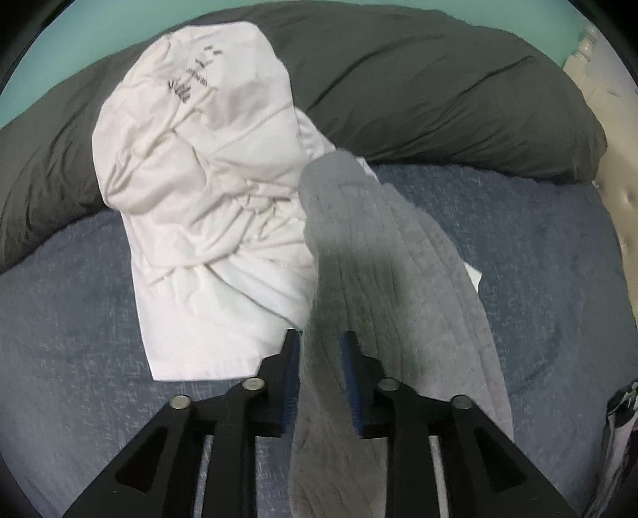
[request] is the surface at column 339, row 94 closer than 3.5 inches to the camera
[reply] Nope.
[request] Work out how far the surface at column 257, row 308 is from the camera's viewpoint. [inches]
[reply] Approximately 8 inches.
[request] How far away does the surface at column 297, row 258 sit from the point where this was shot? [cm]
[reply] 23 centimeters.
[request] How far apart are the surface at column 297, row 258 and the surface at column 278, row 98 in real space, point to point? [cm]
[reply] They're about 15 centimeters apart.
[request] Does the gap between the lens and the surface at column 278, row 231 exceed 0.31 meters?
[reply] Nope.
